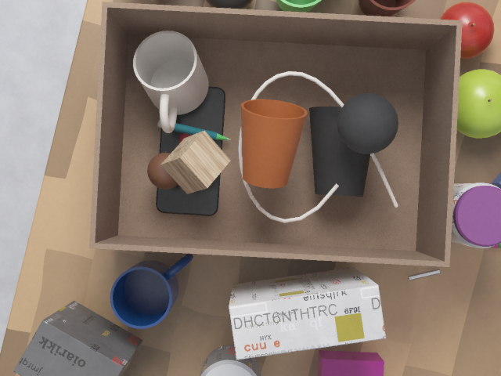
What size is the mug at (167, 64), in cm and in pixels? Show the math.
Actual span ≈ 10.3 cm
Endpoints: (152, 34), (190, 111)
Span in the image = √((190 − 152)² + (111 − 34)²) = 86 px
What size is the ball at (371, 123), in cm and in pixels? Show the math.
Actual span ≈ 6.5 cm
Endpoints: (337, 123), (398, 123)
Span in the image = 398 − 337 = 61 px
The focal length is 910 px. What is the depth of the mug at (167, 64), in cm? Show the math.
Depth = focal length × actual span ÷ span in the image = 910 × 10.3 ÷ 86 = 109.0 cm
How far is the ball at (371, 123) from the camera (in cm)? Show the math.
Depth = focal length × actual span ÷ span in the image = 910 × 6.5 ÷ 61 = 97.0 cm
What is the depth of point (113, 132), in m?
1.046
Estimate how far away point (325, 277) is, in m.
1.050
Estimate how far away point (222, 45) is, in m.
1.123
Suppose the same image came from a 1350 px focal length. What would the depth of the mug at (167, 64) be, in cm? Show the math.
Depth = focal length × actual span ÷ span in the image = 1350 × 10.3 ÷ 86 = 161.7 cm
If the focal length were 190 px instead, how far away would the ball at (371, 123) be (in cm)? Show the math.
Depth = focal length × actual span ÷ span in the image = 190 × 6.5 ÷ 61 = 20.2 cm
